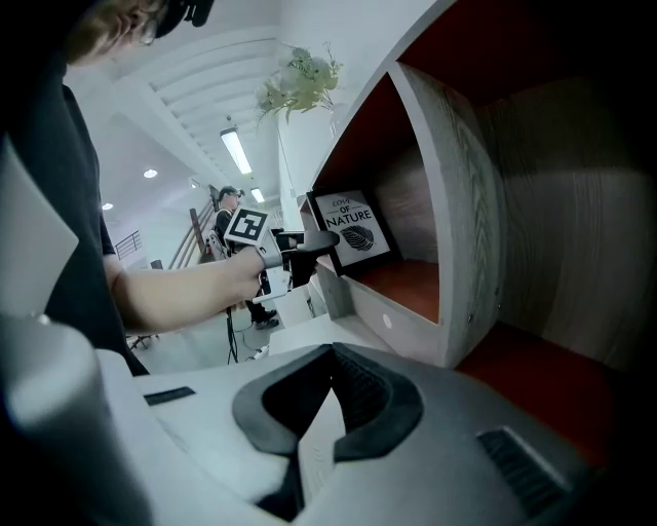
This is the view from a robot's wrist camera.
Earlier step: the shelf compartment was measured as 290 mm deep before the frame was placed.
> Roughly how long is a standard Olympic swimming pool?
An Olympic swimming pool is 50 metres long.
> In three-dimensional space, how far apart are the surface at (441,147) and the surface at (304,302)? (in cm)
145.0
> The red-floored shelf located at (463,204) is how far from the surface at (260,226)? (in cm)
25.3
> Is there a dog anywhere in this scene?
No, there is no dog in view.
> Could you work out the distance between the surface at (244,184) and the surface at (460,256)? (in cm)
446.2
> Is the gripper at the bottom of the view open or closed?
The gripper looks open.
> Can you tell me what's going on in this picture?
A person in a dark top is holding a gripper device with a square black-and-white marker near a shelf with a framed print, while another person stands in the background of a bright white room.
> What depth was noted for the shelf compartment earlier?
290 mm
